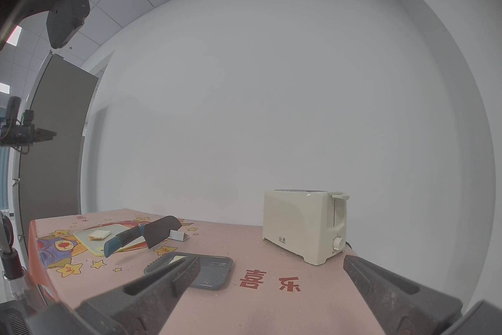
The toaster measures 16 centimeters across.
